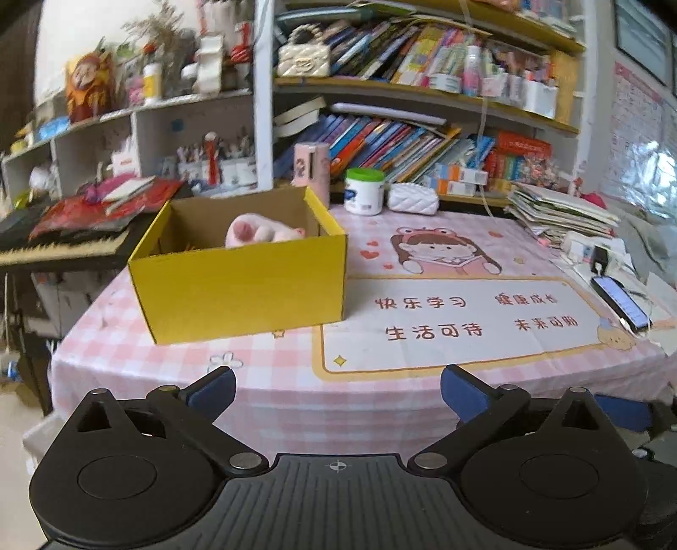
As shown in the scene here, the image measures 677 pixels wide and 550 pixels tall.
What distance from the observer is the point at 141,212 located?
1.928 ft

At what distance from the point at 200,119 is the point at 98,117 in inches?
14.54

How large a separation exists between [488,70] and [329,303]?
78.0 cm

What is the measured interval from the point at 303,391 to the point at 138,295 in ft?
0.678

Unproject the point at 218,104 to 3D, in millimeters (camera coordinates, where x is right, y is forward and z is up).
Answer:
(-410, 880, 637)

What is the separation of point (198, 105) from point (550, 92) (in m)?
1.118

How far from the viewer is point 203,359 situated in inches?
12.86

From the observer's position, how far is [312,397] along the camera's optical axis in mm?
307

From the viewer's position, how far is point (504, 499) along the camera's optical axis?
0.145 feet

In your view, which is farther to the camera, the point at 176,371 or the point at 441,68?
the point at 441,68

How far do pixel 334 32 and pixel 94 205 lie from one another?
754mm

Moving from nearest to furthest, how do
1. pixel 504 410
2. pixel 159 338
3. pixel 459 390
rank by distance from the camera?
pixel 504 410 → pixel 459 390 → pixel 159 338

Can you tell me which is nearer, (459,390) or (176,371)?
(459,390)

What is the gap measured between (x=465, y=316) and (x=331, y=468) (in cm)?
40.1

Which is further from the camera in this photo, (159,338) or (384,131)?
(384,131)

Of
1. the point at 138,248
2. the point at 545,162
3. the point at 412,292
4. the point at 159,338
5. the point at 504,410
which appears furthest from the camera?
the point at 545,162

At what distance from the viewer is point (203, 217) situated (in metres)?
0.470

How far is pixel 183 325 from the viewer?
1.086ft

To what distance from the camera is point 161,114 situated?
2.675ft

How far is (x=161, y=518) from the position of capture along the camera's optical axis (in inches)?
1.50

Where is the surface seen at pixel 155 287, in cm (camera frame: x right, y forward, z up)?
(-19.6, 29.5, 0.5)

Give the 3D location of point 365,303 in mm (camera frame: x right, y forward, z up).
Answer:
(36, 432, -15)

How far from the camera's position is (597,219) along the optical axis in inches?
23.99
